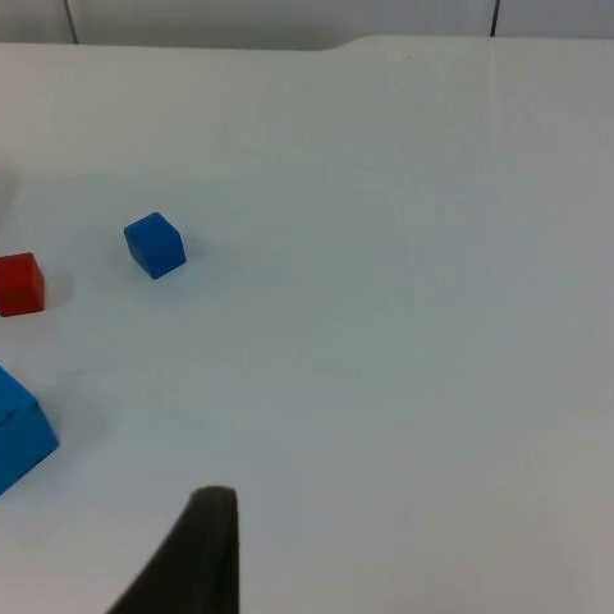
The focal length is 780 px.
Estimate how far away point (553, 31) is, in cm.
72.5
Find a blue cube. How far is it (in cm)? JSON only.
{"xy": [156, 246], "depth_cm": 52.6}
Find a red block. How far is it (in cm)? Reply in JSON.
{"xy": [13, 275], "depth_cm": 51.2}
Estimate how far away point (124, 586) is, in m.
0.400
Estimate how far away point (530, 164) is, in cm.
59.8
